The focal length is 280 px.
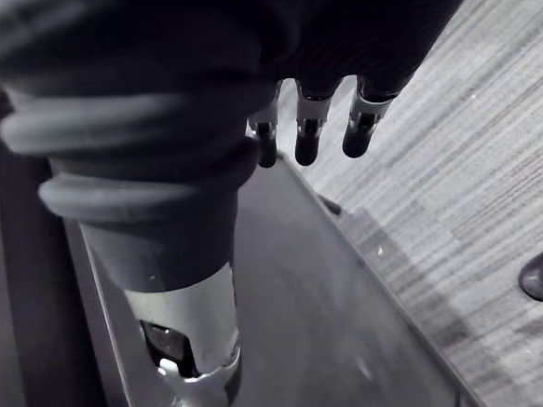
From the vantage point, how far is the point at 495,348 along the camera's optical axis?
0.524 m

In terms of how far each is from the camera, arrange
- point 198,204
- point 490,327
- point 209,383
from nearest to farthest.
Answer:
point 198,204 → point 209,383 → point 490,327

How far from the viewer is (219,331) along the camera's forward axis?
0.245 feet

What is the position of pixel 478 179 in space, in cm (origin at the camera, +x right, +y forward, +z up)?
(41.5, 57.2, 4.8)

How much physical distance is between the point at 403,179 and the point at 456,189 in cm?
10.6

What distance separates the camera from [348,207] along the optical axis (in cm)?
72.6

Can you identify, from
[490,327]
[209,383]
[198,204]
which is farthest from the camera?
[490,327]

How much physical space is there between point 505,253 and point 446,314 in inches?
6.41

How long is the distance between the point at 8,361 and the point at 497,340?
0.707 meters

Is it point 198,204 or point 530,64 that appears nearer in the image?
point 198,204

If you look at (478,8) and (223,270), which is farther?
(478,8)

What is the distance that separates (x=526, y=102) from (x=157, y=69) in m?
0.725

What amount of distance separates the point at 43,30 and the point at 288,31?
0.126ft

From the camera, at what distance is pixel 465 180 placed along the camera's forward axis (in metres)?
0.585

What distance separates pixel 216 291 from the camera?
0.070 m

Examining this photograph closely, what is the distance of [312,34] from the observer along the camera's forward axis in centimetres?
6.9

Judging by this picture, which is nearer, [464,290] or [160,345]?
[160,345]

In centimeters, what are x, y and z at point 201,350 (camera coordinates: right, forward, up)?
(-1.9, 7.3, -3.9)

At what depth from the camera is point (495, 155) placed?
0.560m

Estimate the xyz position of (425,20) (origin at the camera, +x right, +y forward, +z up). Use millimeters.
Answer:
(35, 67, 42)

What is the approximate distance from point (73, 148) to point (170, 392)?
106mm

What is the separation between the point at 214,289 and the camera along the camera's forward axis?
69 millimetres

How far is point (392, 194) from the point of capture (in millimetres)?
663
